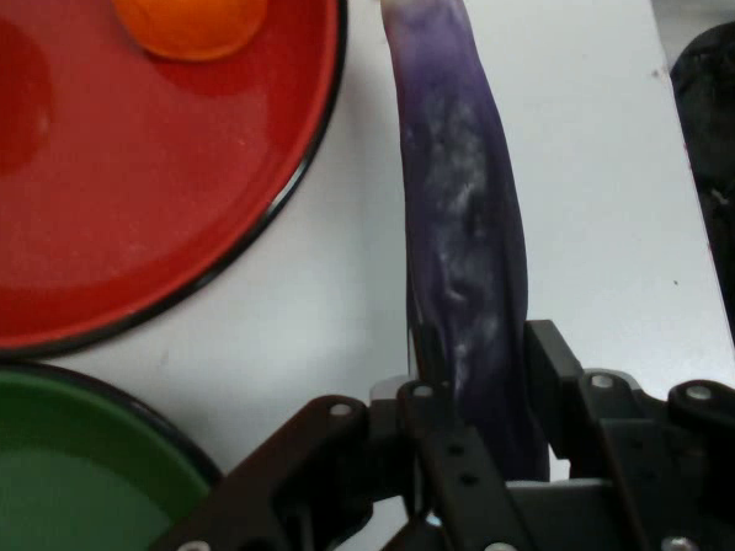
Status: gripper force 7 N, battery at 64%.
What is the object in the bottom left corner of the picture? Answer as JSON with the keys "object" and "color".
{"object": "dish with a black rim", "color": "green"}
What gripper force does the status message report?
The reported gripper force is 7 N.
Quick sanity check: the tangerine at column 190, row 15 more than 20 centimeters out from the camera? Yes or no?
yes
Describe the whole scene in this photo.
A black gripper is positioned around a long purple eggplant above a white surface. To the left are a red dish with a black rim, holding a round orange object, and a green dish with a black rim.
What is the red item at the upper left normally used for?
It is normally used for holding or serving food.
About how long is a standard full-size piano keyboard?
A standard 88-key piano keyboard is about 1.2 metres long.
